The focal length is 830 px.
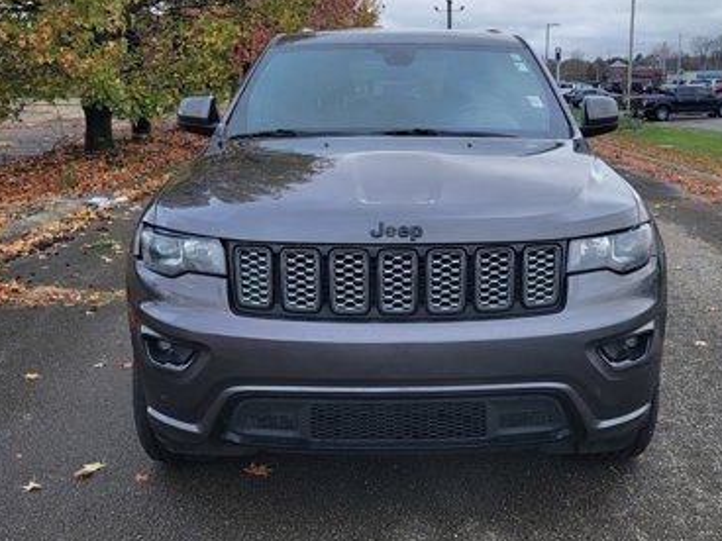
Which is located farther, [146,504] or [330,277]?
[146,504]

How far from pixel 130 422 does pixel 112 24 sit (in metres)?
10.9

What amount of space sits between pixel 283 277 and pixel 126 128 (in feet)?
89.2

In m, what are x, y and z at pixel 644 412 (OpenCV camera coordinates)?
(1.01, 0.51, 2.92)

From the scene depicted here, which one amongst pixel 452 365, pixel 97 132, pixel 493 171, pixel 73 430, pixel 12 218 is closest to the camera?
pixel 452 365

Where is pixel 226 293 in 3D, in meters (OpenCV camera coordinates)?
(-0.45, 0.07, 2.78)

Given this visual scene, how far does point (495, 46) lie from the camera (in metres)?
4.52

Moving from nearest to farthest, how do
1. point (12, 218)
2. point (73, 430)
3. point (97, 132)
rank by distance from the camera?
1. point (73, 430)
2. point (12, 218)
3. point (97, 132)

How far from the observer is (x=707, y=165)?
675 inches

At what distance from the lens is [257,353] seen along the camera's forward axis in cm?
267

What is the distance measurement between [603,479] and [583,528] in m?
0.39

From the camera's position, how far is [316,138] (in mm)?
3791

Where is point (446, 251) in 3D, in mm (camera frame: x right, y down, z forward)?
(281, -62, 2701)

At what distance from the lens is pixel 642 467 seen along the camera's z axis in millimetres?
3458

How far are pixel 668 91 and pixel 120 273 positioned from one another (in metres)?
42.6

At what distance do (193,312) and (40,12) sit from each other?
459 inches

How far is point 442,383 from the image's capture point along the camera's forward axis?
8.63 feet

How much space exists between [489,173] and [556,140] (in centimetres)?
82

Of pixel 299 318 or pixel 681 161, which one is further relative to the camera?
pixel 681 161

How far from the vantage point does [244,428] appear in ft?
9.18

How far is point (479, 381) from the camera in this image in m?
2.63

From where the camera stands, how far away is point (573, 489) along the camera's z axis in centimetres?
327

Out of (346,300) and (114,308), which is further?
(114,308)
